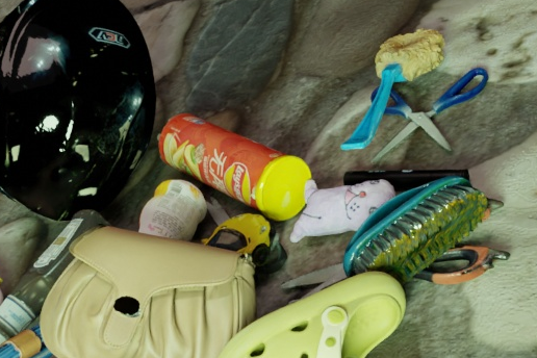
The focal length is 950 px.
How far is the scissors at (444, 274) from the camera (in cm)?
89.9
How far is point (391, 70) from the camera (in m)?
1.024
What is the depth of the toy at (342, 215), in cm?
96.6
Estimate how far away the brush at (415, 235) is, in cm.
87.1
